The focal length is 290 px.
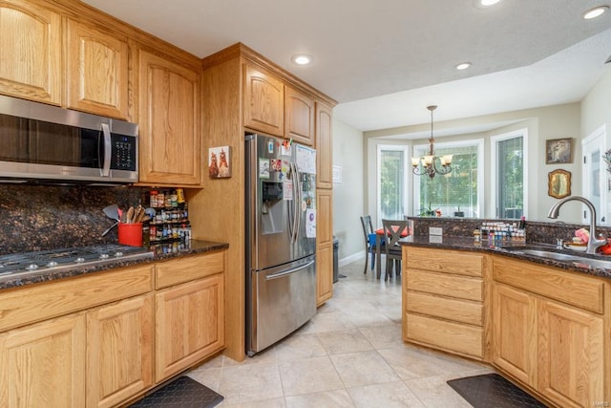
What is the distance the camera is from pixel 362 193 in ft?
19.4

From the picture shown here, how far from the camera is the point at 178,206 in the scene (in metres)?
2.45

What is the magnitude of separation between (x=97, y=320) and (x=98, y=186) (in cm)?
96

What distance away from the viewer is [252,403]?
173cm

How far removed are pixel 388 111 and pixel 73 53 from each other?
403 cm

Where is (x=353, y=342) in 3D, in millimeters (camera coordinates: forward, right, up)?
(2477, 416, -1196)

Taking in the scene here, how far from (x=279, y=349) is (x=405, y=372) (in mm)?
982

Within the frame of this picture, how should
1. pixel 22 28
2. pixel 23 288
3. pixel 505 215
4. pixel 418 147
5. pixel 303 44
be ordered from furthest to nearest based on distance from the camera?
pixel 418 147
pixel 505 215
pixel 303 44
pixel 22 28
pixel 23 288

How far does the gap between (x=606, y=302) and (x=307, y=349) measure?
189cm

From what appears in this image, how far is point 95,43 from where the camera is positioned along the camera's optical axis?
5.74ft

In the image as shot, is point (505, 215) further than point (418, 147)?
No

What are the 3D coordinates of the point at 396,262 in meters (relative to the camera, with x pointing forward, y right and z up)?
(4.46, 1.42, -0.91)

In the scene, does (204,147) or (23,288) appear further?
(204,147)

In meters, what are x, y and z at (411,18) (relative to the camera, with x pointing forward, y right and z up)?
(1.78, 0.66, 1.15)

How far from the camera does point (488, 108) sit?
4547 mm

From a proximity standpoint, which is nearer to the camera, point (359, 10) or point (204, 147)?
point (359, 10)

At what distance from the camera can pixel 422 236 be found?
2.69 meters

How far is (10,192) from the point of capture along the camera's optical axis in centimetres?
166

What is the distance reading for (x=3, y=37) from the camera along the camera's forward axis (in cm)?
142

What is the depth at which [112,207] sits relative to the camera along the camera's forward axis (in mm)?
2084

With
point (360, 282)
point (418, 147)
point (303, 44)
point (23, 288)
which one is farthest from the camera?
point (418, 147)

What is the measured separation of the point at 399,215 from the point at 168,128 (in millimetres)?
5048

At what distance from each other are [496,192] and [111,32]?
596 centimetres
